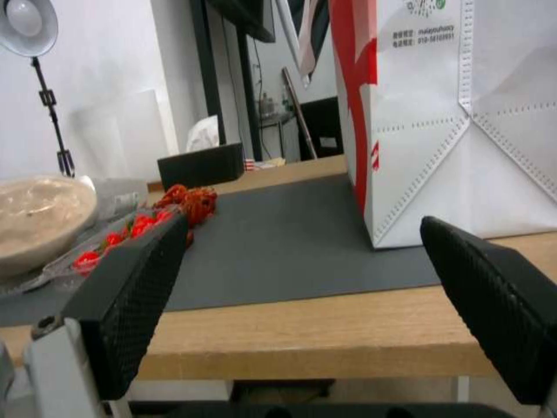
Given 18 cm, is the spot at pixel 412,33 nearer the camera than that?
No.
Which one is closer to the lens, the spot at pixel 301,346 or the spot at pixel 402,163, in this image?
That's the spot at pixel 301,346.
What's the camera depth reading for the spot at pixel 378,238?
Approximately 29.4 cm.
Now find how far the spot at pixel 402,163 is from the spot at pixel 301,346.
Just about 16.7 cm.
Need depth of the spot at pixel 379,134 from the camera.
Approximately 27.2 cm.
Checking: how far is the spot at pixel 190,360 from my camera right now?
22.7 cm.
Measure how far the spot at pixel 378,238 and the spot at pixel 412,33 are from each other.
About 14.9 cm apart.
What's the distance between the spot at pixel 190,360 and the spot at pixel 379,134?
About 22.7 cm, straight-line.
